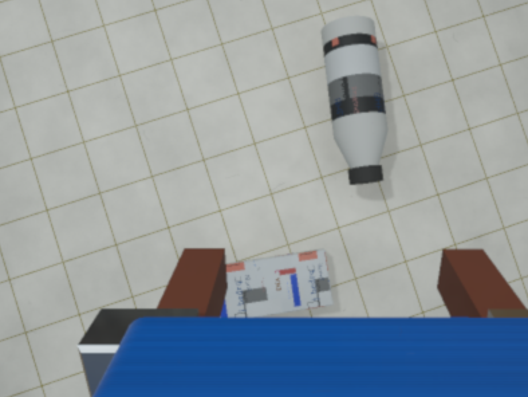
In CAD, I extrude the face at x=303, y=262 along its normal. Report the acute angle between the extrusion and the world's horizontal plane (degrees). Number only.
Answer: 90
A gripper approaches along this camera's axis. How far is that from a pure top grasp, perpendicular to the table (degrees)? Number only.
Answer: 4
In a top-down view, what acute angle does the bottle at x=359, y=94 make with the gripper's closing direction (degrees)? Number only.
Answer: 83
